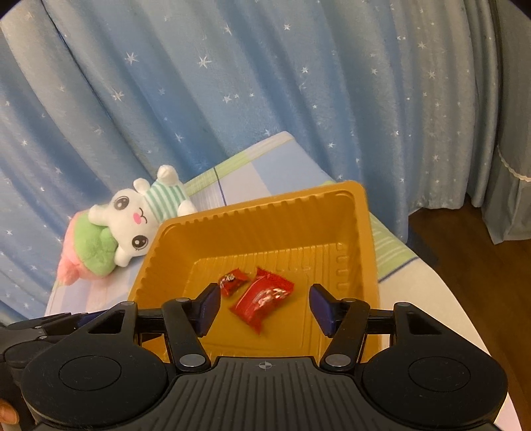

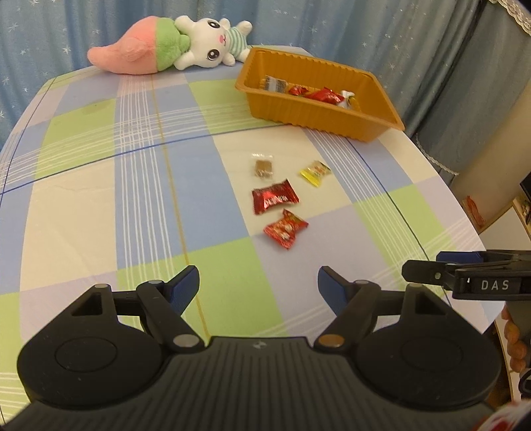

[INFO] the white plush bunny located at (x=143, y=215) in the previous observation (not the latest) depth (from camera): 385 mm.
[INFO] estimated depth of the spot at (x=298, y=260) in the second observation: 261 mm.
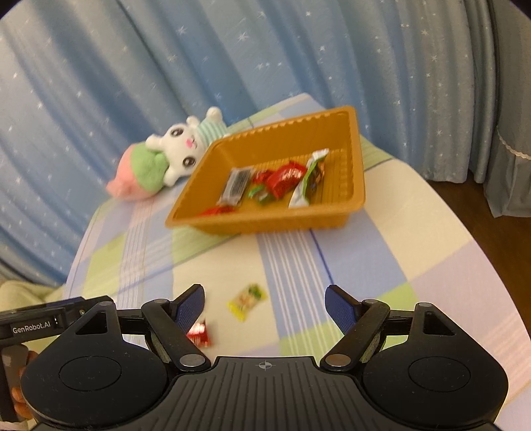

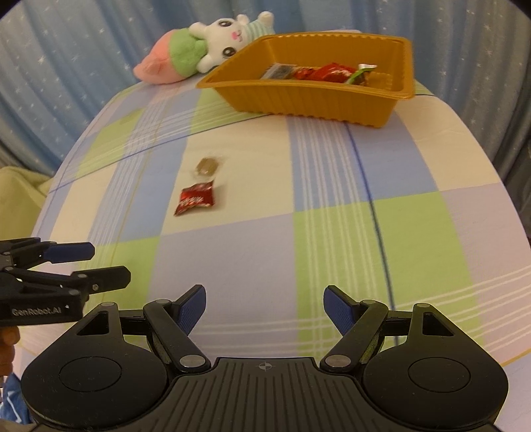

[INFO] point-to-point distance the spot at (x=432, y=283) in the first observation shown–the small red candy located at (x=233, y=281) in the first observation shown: 218 mm.
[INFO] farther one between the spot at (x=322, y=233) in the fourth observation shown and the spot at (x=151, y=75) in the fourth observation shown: The spot at (x=151, y=75) in the fourth observation shown.
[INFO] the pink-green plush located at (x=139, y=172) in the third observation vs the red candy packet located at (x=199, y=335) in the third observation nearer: The red candy packet.
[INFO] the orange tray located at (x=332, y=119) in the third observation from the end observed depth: 359 mm.
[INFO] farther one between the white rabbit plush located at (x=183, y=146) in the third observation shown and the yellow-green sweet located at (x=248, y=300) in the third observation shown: The white rabbit plush.
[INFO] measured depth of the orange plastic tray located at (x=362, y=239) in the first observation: 192 mm.
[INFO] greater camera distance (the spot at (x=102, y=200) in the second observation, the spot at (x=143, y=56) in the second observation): The spot at (x=143, y=56) in the second observation.
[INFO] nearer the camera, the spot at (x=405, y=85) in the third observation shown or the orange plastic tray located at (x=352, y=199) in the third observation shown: The orange plastic tray located at (x=352, y=199) in the third observation shown.
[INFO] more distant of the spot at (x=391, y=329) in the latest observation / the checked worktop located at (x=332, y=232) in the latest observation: The checked worktop located at (x=332, y=232) in the latest observation.
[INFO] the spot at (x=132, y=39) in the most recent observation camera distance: 535 mm.
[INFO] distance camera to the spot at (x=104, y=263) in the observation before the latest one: 497 mm.
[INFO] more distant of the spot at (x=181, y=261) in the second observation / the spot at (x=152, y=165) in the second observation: The spot at (x=152, y=165) in the second observation.
